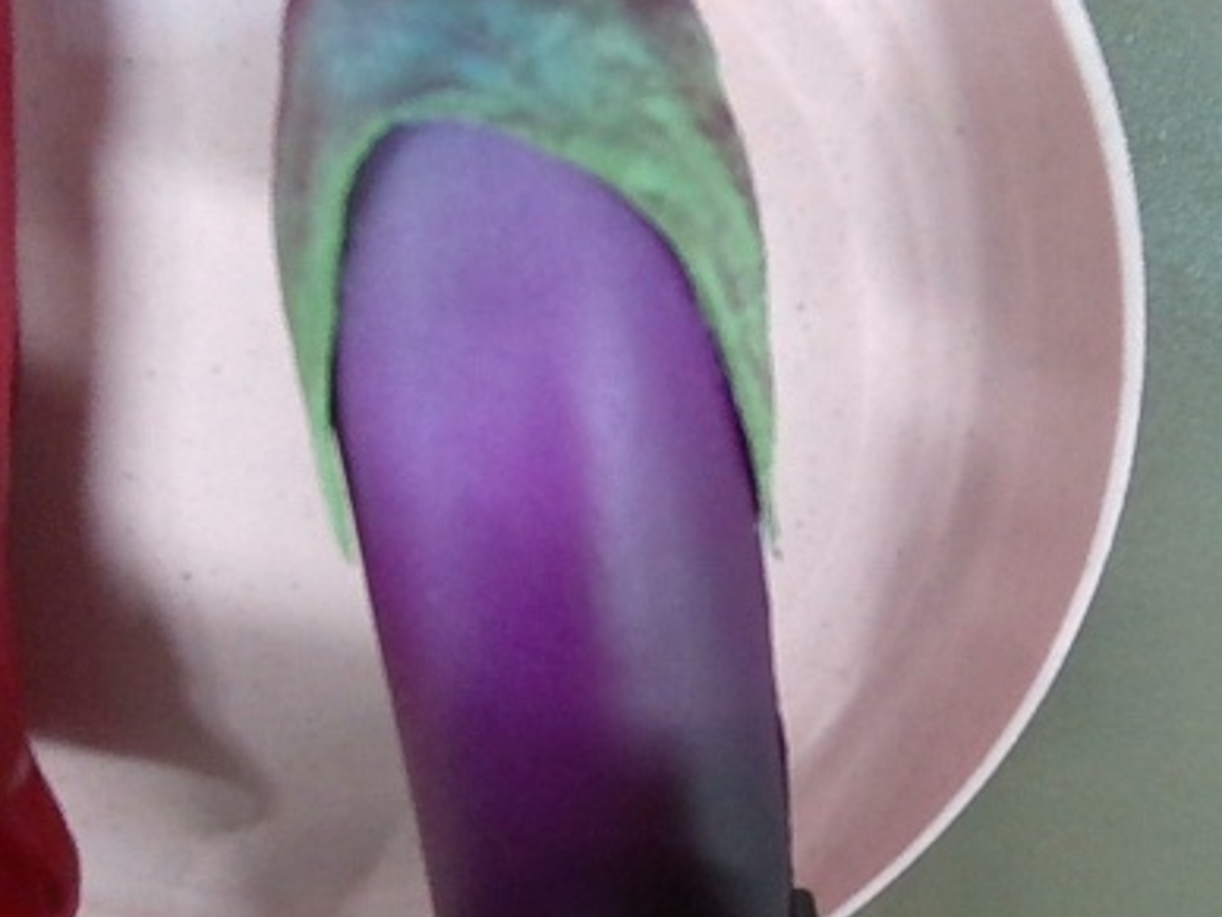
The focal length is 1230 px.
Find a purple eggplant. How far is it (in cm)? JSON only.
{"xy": [540, 430], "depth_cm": 9.2}
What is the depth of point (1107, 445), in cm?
15.0
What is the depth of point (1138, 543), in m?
0.19
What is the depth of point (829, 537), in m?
0.17
